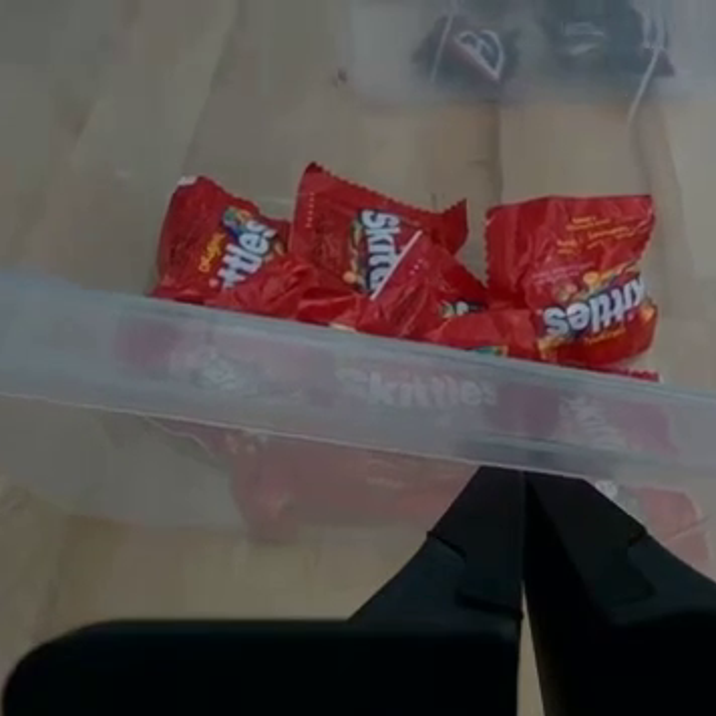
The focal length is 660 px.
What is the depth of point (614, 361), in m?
0.247
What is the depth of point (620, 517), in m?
0.079
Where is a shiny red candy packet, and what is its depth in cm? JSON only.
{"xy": [566, 242], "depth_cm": 24.2}
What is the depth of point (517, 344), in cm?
22.7
